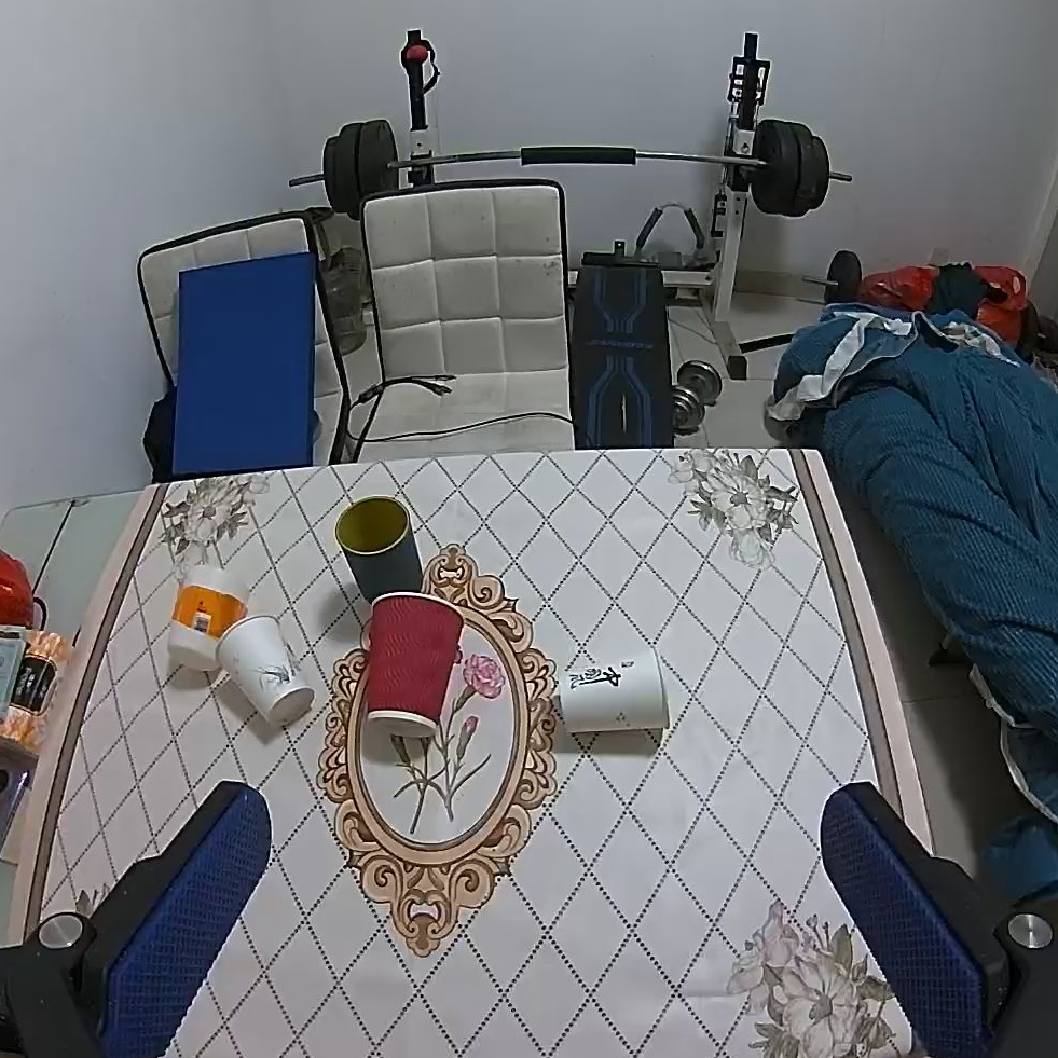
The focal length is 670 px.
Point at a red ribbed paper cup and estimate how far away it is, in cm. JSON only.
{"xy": [411, 661], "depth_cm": 54.8}
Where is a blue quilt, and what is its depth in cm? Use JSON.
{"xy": [1035, 599], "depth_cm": 99.5}
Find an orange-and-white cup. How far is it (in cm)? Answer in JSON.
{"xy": [206, 616], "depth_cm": 58.3}
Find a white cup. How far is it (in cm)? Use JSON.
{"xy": [269, 684], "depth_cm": 55.0}
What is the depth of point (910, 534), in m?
1.264
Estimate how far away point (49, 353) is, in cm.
84.5
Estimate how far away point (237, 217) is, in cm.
146.4
